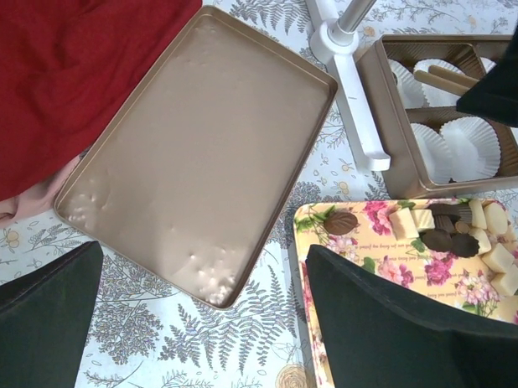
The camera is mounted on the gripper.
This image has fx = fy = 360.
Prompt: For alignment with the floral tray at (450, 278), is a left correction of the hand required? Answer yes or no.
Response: No.

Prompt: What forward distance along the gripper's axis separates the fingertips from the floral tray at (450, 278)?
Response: 4.8 in.

